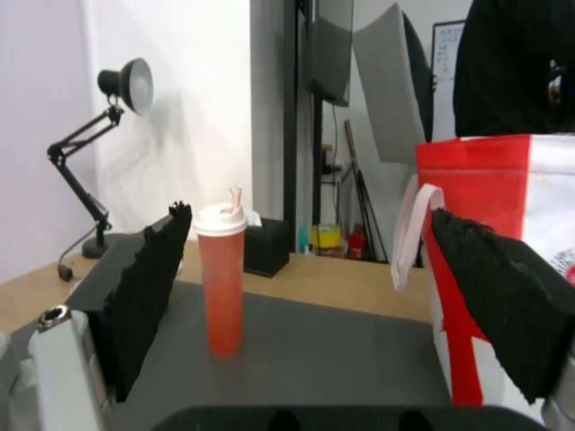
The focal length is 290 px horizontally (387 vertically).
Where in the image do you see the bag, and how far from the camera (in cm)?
(510, 180), 26.4 cm

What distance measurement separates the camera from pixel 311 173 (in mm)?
1582

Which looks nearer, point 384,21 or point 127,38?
point 127,38

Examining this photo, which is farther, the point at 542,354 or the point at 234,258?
the point at 234,258

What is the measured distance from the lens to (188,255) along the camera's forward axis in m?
0.939

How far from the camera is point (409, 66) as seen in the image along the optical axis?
5.228 feet

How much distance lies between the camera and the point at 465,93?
1.067 m

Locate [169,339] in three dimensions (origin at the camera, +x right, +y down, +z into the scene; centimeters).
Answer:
(-22.5, 17.8, 55.4)

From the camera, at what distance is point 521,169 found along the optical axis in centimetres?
25.7

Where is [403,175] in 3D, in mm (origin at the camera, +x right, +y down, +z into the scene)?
(1120, -285, 2788)

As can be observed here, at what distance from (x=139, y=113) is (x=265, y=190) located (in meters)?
0.447

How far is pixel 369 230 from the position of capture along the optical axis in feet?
8.779

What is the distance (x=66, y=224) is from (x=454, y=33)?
108.02 inches

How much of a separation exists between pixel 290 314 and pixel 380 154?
5.677ft

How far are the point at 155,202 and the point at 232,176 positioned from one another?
0.344m

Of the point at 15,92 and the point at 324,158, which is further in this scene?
the point at 324,158

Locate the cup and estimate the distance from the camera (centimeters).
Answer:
(223,278), 47.5 centimeters

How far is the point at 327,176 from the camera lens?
208.8 cm

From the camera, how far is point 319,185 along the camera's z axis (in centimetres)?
161.1
